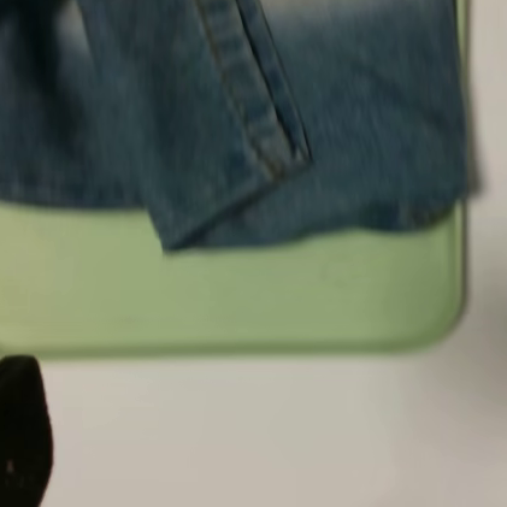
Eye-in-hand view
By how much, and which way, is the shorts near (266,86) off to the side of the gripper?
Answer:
left 2.6 cm
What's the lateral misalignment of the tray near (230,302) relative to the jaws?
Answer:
left 4.7 cm
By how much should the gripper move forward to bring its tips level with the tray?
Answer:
approximately 21.9 cm
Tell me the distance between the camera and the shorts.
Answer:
approximately 32.6 cm
